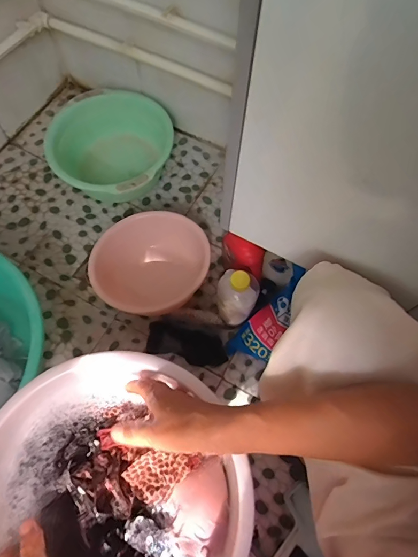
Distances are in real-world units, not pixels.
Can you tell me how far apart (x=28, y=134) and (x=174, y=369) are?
0.914 metres

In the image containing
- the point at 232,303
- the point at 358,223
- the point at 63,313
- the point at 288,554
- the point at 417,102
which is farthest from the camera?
the point at 63,313

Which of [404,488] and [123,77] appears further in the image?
[123,77]

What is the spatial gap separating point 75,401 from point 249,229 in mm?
339

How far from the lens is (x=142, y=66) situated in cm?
89.5

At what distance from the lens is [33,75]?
39.19 inches

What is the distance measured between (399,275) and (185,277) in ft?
1.620

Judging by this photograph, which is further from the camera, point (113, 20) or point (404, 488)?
point (113, 20)

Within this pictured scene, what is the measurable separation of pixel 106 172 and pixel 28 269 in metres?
0.349

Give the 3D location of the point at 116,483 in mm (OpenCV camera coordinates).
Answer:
(-112, 248, 430)

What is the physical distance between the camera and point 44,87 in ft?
3.433

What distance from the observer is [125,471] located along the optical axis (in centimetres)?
43.0

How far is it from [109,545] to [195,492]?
0.113m

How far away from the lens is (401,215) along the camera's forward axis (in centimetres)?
34.3

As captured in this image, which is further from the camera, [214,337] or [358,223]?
[214,337]

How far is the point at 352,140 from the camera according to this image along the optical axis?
30.2cm

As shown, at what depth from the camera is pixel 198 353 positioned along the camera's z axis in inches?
32.27

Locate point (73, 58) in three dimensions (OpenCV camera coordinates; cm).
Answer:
(-38.0, -61.8, 100.1)

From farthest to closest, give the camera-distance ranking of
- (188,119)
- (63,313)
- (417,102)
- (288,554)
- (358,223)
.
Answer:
(188,119) → (63,313) → (288,554) → (358,223) → (417,102)

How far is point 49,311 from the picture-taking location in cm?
86.2

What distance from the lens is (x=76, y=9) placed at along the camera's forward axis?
2.725 feet

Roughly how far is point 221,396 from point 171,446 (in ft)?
1.457

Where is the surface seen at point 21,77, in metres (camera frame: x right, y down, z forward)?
(-0.507, -0.543, 0.965)
